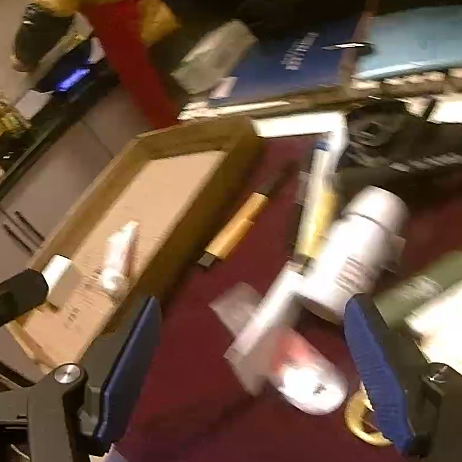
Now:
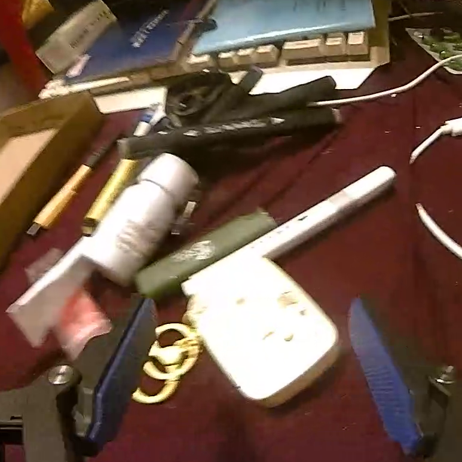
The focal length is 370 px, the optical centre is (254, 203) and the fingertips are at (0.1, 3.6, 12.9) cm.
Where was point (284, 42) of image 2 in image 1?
[449, 69]
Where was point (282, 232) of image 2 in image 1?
out of view
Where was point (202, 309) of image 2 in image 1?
[438, 348]
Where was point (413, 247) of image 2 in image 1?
out of view
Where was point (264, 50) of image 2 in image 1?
[434, 77]
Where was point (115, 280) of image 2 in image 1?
[329, 318]
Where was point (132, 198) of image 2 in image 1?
[346, 233]
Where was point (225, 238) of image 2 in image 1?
[443, 274]
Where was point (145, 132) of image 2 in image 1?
[332, 162]
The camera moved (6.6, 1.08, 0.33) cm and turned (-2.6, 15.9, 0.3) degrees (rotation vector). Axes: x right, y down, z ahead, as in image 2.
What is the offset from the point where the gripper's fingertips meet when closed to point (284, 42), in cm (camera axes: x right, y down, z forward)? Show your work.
Same point in image 1: (449, 69)
Lens distortion: too large to triangulate
Depth ≈ 31.1 cm
Right of the camera ≈ 2.7 cm
Down from the camera ≈ -14.5 cm
From the fingertips = (right, down, depth) − fingertips = (2.7, -14.5, 31.1) − (0.1, 3.6, 12.9) = (2.6, -18.1, 18.2) cm
Is that point where the fingertips would close? no
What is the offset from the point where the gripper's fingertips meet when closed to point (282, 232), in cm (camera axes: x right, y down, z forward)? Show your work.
Same point in image 1: out of view, so can't triangulate
Depth ≈ 19.0 cm
Right of the camera = (x − centre x) × depth / focal length = (282 − 254) × 19.0 / 370 = 1.4 cm
Down from the camera = (y − centre y) × depth / focal length = (232 − 203) × 19.0 / 370 = 1.5 cm
From the fingertips = (right, down, depth) − fingertips = (1.4, 1.5, 19.0) − (0.1, 3.6, 12.9) = (1.3, -2.1, 6.1) cm
Is that point where the fingertips would close? no
